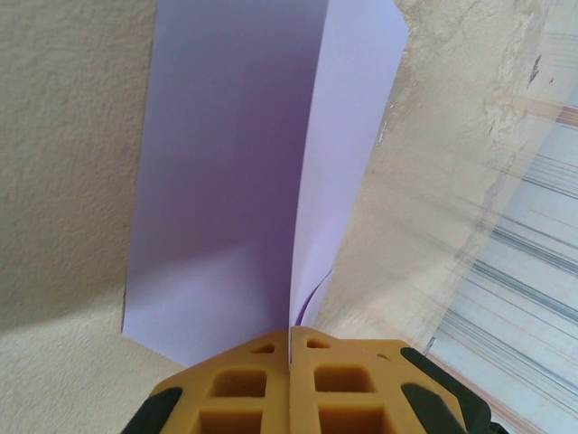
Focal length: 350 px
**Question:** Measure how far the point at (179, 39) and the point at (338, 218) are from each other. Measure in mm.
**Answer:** 102 mm

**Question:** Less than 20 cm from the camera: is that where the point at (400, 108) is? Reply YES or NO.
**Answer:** YES

